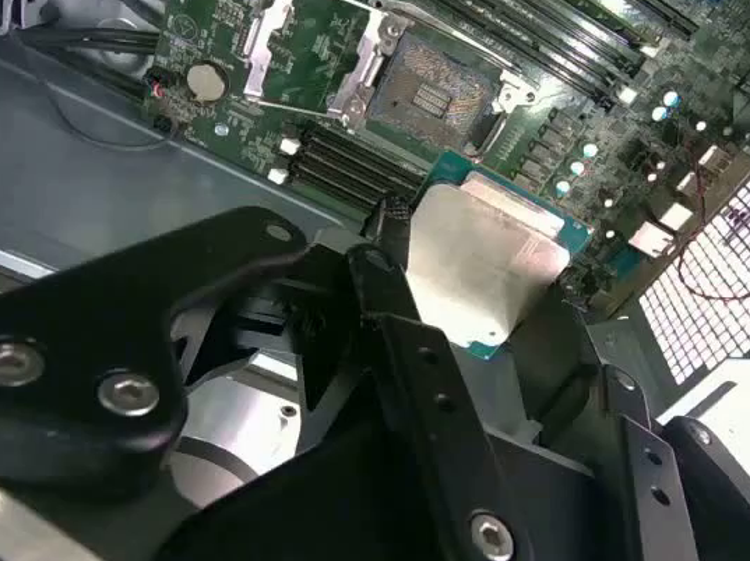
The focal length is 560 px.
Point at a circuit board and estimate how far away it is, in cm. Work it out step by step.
Position in the image: (537, 70)
Edges: (169, 120), (732, 120)
Span in pixels = 732 - 169 = 563 px
Actual span ≈ 32.0 cm
Distance from the camera = focal length * actual span / span in pixels = 560 * 32.0 / 563 = 31.8 cm
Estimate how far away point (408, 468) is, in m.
0.070
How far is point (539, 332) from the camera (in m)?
0.142
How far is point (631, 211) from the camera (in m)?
0.337
